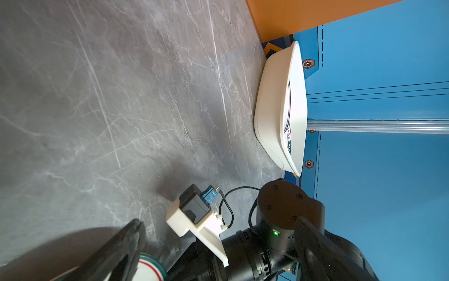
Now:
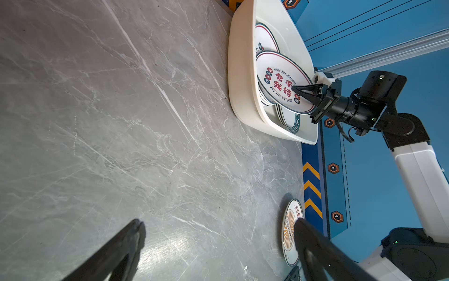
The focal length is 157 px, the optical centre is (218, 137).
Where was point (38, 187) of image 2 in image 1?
[149, 130]
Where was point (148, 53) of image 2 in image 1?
[221, 63]
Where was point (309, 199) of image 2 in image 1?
hidden
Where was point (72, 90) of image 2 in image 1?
[182, 70]
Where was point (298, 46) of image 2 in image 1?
[302, 96]
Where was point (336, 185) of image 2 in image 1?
hidden
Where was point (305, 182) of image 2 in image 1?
hidden
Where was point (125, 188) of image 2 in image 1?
[188, 156]
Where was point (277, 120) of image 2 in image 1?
hidden
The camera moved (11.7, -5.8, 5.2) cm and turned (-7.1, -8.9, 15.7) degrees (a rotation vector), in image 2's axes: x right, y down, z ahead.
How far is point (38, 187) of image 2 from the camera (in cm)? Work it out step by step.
Same point in image 1: (149, 130)
Lens distortion: small
Without the rotation = (149, 130) rotated by (7.1, 8.9, -15.7) degrees = (174, 126)
Disparity in x = 174 - 38 = 136 px
Pixels from centre = 174 - 218 = -44 px
Depth = (focal length × move right - pixels from centre × move ahead) / disparity = (157 × 11.7 - (-44) × 5.2) / 136 = (1836.9 - (-228.8)) / 136 = 2065.7 / 136 = 15.2 cm
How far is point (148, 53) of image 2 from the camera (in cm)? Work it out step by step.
Same point in image 1: (221, 63)
Lens distortion: small, but non-square pixels can throw off triangulation
Depth by eye ≈ 24.0 cm
